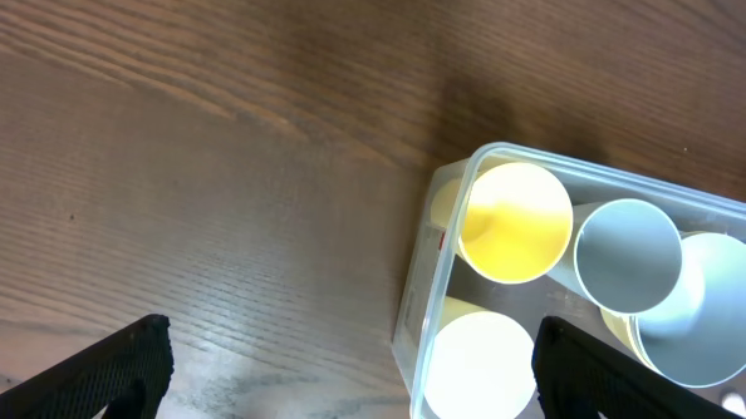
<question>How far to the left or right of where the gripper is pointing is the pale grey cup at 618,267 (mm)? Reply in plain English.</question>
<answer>Lining my fingers up with the pale grey cup at 618,267 takes a sideways move of 199 mm right.</answer>
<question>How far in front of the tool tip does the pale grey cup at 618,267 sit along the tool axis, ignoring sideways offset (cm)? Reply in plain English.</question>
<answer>In the gripper's forward direction, the gap from the tips to the pale grey cup at 618,267 measures 17.3 cm.</answer>
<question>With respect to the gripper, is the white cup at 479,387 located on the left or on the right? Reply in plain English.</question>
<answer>Horizontally, the white cup at 479,387 is offset from the gripper to the right.</answer>
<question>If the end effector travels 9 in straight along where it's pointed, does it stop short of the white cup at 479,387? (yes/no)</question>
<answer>no</answer>
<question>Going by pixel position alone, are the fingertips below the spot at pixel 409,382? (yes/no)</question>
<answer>No.</answer>
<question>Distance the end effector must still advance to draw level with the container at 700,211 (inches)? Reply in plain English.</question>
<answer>The forward distance from the fingertips along the gripper's pointing direction to the container at 700,211 is 6.7 in.</answer>
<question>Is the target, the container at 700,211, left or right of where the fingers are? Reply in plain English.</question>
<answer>To line up with the container at 700,211, the gripper must shift right.</answer>
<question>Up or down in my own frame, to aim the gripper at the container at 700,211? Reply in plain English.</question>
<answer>In the gripper frame, pointing straight at the container at 700,211 requires the gripper to move down.</answer>
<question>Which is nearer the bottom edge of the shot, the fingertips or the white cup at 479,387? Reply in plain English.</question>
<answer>The white cup at 479,387 is closer to the bottom edge than the fingertips.</answer>
